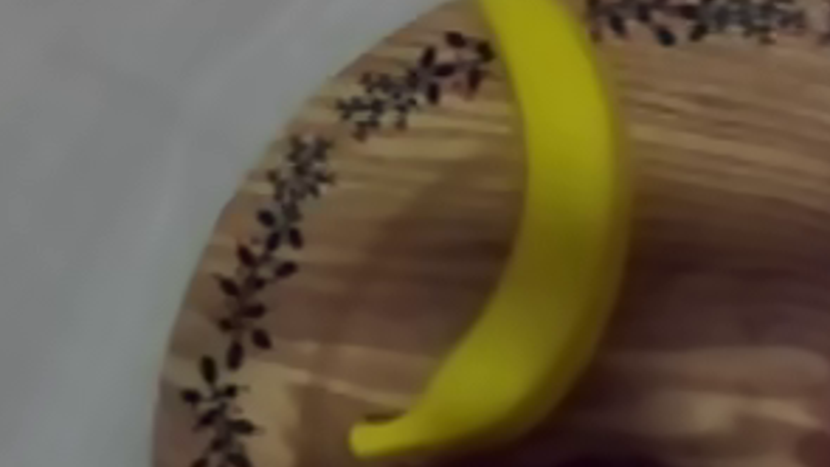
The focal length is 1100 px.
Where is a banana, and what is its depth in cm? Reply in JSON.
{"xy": [505, 378], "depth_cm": 30.1}
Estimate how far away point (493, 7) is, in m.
0.311
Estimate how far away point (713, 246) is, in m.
0.319
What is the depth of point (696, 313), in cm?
31.8
